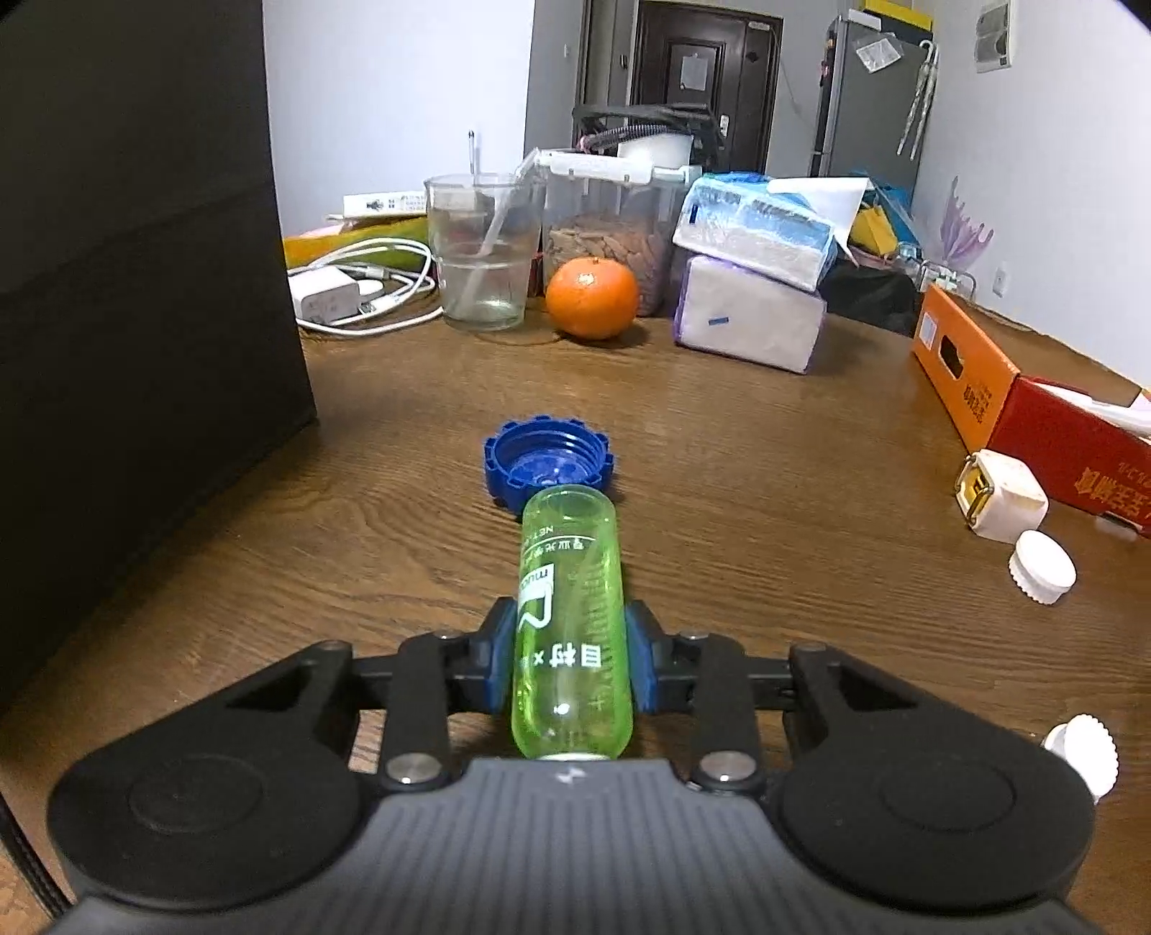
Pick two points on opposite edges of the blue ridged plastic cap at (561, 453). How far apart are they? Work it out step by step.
Actual size: about 5.4 cm
Edges: (484, 477), (609, 440)
Size in pixels = sqrt((609 - 484)^2 + (477 - 440)^2) = 130 px
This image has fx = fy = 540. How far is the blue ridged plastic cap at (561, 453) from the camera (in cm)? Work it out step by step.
Distance = focal length * actual size / size in pixels = 540 * 5.4 / 130 = 22.4 cm
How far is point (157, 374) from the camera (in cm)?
16.6
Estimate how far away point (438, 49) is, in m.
1.925
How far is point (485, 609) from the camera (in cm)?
18.1
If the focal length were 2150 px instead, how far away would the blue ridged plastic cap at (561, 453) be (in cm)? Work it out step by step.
Distance = focal length * actual size / size in pixels = 2150 * 5.4 / 130 = 89.3 cm
